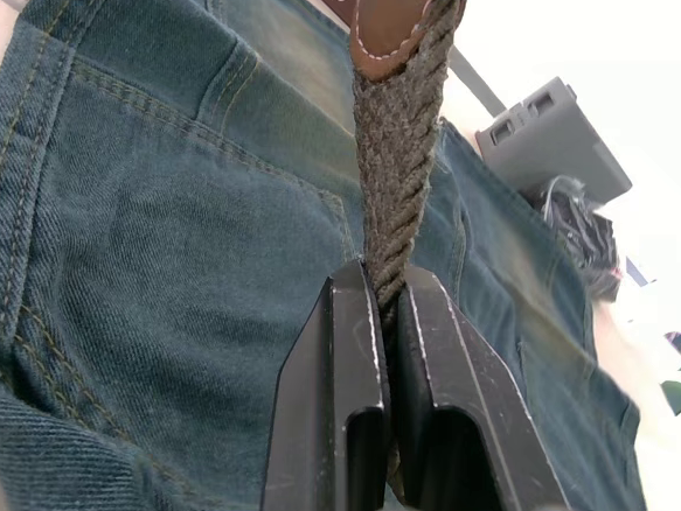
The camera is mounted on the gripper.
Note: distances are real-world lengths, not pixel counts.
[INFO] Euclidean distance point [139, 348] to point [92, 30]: 119 millimetres
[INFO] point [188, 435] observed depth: 122 millimetres
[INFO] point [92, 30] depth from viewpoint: 164 millimetres
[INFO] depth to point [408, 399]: 65 millimetres
